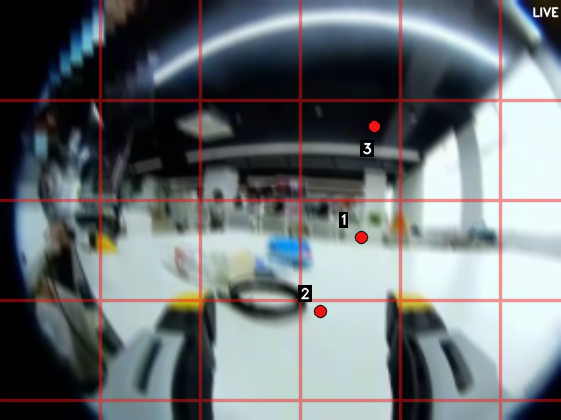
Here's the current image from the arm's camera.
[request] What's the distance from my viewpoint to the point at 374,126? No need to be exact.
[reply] 3.1 m
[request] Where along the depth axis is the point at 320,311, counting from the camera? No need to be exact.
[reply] 0.3 m
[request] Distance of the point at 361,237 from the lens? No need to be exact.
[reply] 3.3 m
